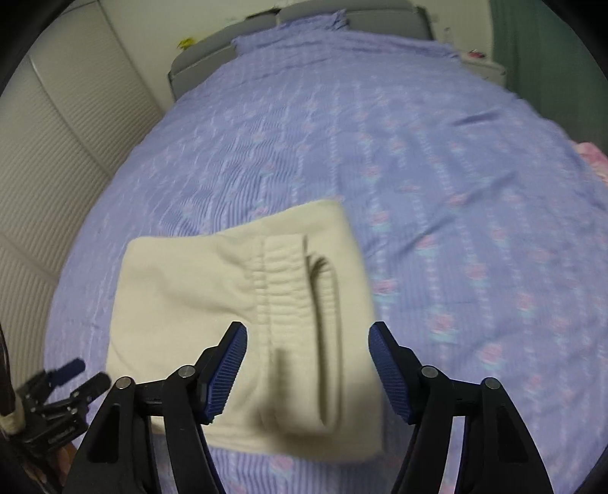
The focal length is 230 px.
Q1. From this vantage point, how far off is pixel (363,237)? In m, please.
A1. roughly 0.227 metres

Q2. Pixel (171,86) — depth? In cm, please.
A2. roughly 116.8 centimetres

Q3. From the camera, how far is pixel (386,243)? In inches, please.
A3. roughly 8.6 inches

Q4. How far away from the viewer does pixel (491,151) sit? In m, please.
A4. roughly 0.244 metres

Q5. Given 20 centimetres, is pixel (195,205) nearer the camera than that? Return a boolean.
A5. false

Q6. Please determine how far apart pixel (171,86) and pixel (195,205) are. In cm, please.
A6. roughly 169.8 centimetres

